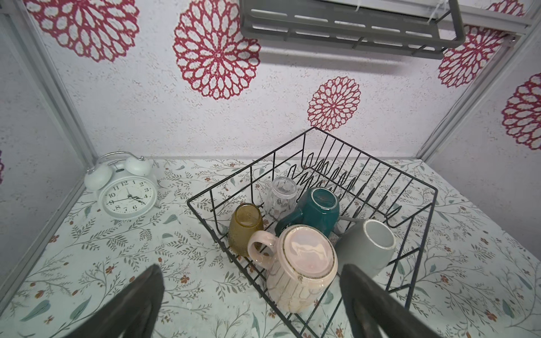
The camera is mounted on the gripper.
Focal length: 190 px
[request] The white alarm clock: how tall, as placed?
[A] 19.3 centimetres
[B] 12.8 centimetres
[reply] [B] 12.8 centimetres
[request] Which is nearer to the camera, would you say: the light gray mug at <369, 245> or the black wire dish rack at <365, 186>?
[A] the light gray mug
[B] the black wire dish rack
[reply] [A] the light gray mug
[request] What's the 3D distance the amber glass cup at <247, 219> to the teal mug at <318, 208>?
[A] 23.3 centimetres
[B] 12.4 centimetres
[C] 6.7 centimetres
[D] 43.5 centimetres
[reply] [B] 12.4 centimetres
